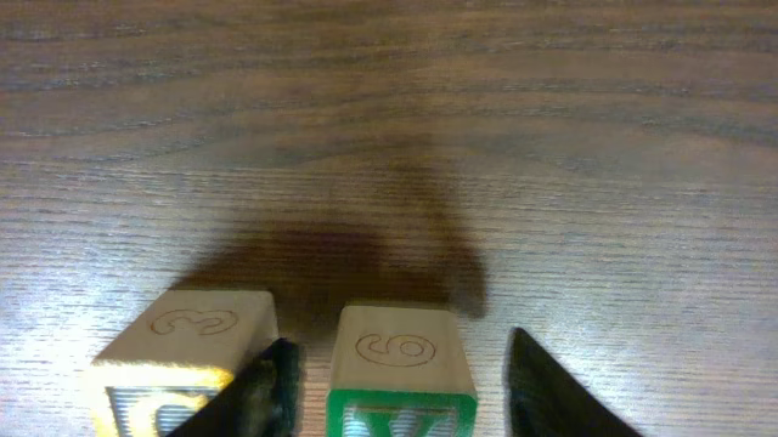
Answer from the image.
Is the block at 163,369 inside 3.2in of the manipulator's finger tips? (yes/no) Yes.
